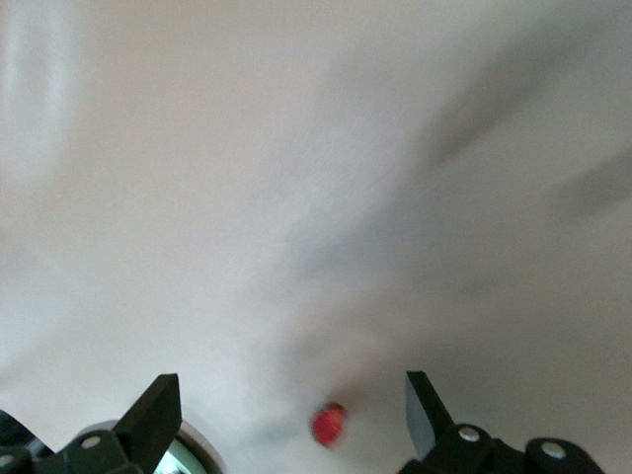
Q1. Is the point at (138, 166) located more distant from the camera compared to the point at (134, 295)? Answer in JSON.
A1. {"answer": false}

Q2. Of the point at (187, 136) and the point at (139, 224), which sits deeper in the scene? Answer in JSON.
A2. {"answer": "point at (139, 224)"}

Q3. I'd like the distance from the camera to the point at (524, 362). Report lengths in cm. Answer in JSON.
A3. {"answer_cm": 23.4}

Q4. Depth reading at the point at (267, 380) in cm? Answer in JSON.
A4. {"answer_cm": 38.0}

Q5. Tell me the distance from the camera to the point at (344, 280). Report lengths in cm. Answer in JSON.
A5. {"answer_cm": 26.9}

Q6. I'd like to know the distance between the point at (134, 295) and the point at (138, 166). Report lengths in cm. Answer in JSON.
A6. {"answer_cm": 17.2}

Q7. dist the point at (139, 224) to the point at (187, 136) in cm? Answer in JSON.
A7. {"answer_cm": 12.1}

